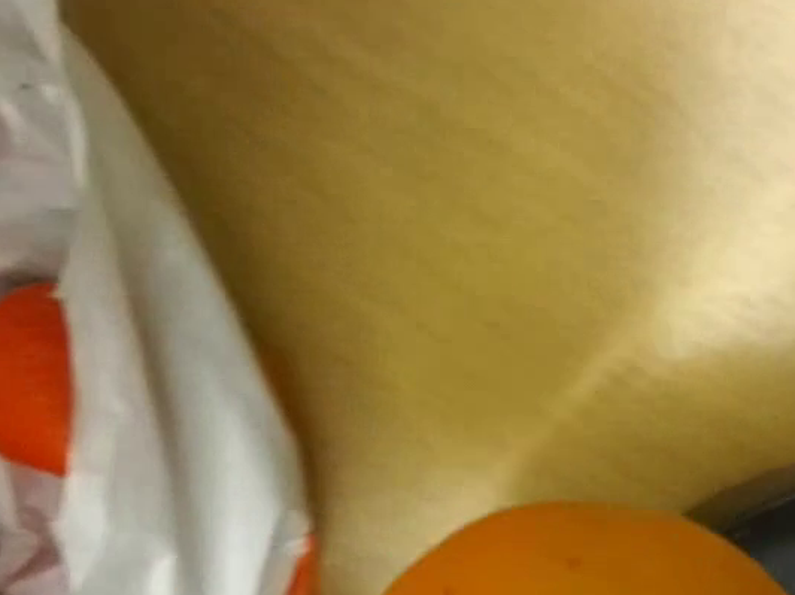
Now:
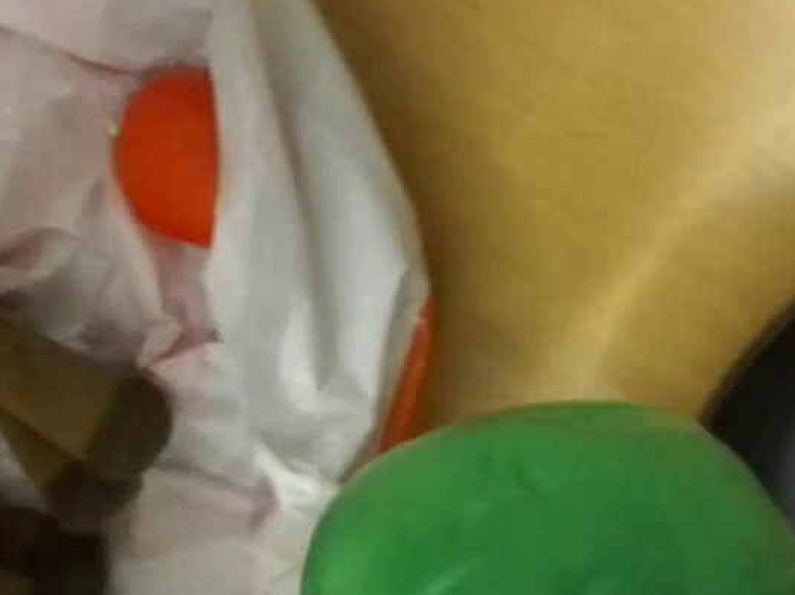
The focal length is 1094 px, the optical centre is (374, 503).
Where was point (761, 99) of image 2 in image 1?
[634, 316]
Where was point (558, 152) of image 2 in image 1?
[432, 361]
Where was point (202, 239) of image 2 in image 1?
[56, 472]
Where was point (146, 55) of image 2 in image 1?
out of view
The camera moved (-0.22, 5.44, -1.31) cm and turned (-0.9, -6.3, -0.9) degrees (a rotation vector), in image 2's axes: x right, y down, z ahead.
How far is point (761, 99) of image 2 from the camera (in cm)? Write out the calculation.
Same point in image 1: (634, 316)
Lens distortion: small
Without the rotation = (634, 316) rotated by (0.9, 6.3, 0.9) degrees = (769, 297)
Shift in y = 297 - 99 = 198 px
Pixels from centre = 297 - 503 = -206 px
Depth = (focal length * move down - pixels from centre * move ahead) / shift = (1094 * 5.44 - (-206) * (-1.31)) / 198 = (5951.36 - 269.86) / 198 = 5681.5 / 198 = 28.7 cm
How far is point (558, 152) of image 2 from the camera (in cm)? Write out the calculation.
Same point in image 1: (432, 361)
Lens distortion: small
Without the rotation = (432, 361) rotated by (0.9, 6.3, 0.9) degrees = (556, 344)
Shift in y = 344 - 152 = 192 px
Pixels from centre = 344 - 503 = -159 px
Depth = (focal length * move down - pixels from centre * move ahead) / shift = (1094 * 5.44 - (-159) * (-1.31)) / 192 = (5951.36 - 208.29) / 192 = 5743.07 / 192 = 29.9 cm
